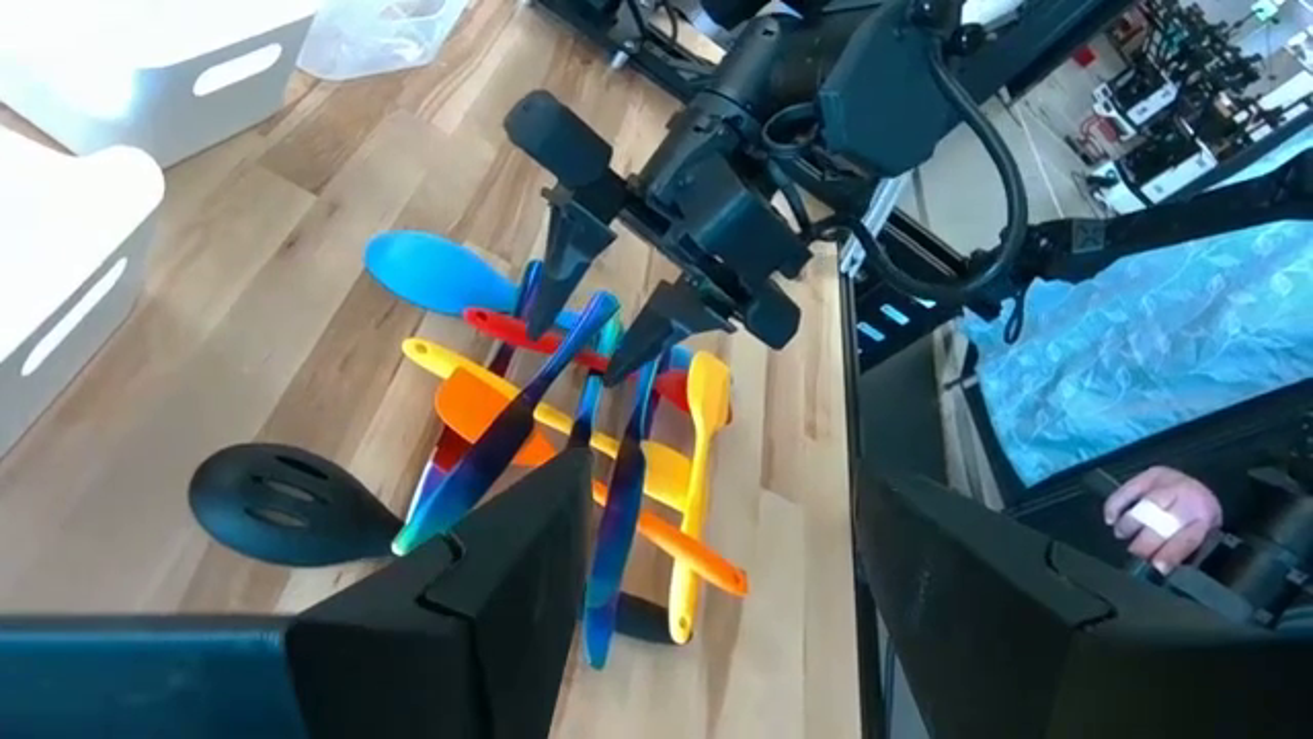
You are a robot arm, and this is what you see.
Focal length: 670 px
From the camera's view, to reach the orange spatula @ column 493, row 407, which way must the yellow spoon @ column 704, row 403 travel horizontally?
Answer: left
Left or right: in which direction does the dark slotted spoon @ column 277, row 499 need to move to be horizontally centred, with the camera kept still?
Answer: right
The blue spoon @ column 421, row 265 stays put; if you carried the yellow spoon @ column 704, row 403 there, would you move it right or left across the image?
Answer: left
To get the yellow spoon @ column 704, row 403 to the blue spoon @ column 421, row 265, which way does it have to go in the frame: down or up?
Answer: up
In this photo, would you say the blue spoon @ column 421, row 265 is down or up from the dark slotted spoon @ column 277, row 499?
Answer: up
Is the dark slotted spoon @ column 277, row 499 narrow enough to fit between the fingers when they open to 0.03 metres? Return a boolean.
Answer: false
